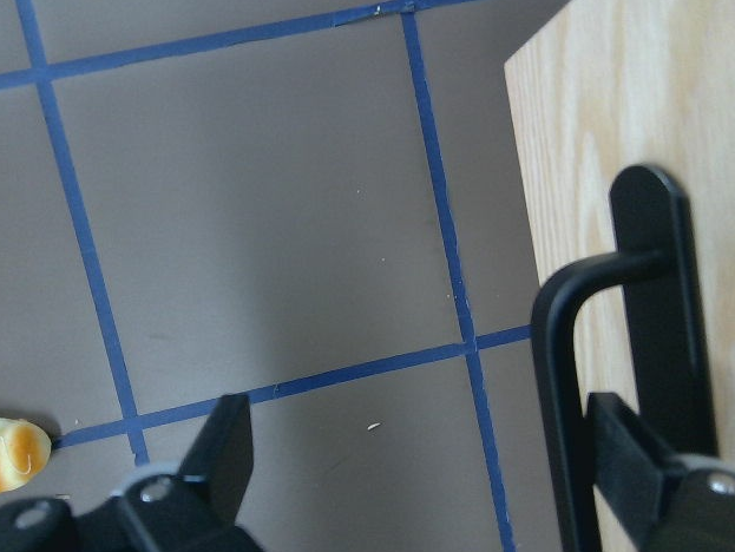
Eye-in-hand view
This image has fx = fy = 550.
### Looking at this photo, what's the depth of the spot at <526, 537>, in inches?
Roughly 16.0 in.

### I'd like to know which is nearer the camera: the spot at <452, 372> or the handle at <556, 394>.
The handle at <556, 394>.

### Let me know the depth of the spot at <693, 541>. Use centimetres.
Roughly 7.8 cm.

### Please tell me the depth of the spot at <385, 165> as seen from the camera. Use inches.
Roughly 14.8 in.

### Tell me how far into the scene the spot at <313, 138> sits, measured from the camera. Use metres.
Roughly 0.371 m.

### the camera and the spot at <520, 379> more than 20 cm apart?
Yes.

